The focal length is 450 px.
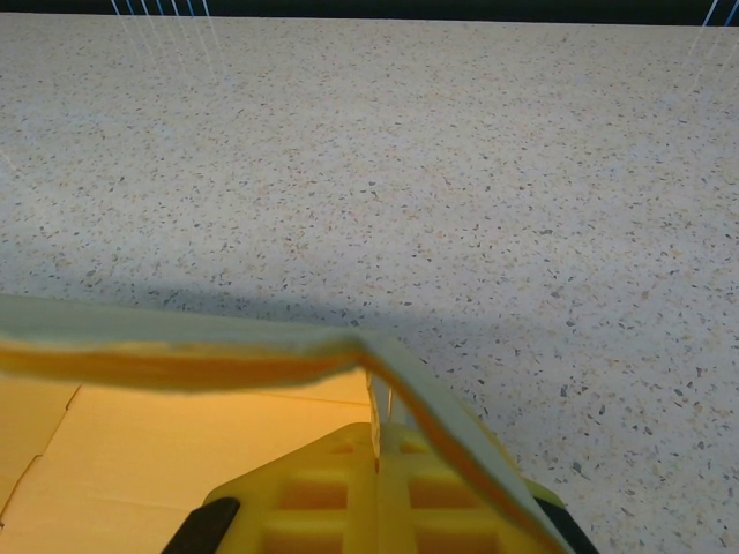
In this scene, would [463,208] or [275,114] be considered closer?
[463,208]

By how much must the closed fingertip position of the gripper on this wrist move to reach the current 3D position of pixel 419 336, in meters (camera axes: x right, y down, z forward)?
(0.022, -0.009, 0.122)

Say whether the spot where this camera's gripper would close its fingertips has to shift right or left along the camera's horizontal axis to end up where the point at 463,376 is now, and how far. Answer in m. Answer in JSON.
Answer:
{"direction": "right", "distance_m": 0.040}

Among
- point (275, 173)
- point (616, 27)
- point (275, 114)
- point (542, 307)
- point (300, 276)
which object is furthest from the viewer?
point (616, 27)

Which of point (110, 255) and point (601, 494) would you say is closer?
point (601, 494)

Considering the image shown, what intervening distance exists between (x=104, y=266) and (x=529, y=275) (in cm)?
23.4

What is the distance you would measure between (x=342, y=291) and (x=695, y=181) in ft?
0.744

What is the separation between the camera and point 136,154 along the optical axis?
1.057 feet

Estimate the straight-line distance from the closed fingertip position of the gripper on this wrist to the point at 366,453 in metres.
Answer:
0.016

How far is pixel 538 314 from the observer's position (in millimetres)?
219

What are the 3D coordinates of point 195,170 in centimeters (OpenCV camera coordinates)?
(-11.9, -7.6, 30.6)

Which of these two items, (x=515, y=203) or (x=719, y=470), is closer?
(x=719, y=470)

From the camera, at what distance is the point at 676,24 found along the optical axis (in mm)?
422

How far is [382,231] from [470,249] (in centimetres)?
5.1

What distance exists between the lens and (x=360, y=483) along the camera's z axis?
68 millimetres

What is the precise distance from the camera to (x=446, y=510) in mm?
61

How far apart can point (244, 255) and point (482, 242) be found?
133mm

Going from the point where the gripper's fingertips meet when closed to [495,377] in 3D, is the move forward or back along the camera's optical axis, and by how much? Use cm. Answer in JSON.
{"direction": "forward", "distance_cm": 10.6}

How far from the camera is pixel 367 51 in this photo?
1.330 ft

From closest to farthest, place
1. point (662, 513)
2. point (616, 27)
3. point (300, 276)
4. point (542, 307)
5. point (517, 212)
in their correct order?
point (662, 513) → point (542, 307) → point (300, 276) → point (517, 212) → point (616, 27)

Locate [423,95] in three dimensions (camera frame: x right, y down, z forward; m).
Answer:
(0.041, -0.146, 0.352)

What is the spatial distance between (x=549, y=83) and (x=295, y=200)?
0.228 meters

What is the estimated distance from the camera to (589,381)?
196mm

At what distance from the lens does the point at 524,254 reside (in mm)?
244

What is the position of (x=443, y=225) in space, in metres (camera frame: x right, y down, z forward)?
(0.042, -0.032, 0.260)

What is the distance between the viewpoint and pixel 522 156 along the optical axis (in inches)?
11.69

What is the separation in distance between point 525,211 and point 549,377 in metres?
0.107
